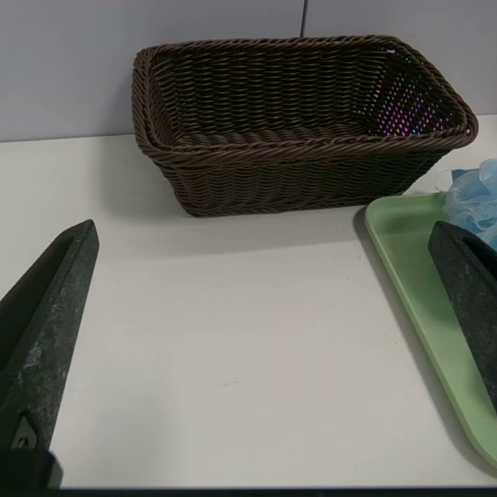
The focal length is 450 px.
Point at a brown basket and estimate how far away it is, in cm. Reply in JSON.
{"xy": [299, 123], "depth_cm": 53.7}
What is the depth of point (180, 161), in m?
0.35
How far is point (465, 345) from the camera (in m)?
0.34
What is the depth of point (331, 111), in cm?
53.6
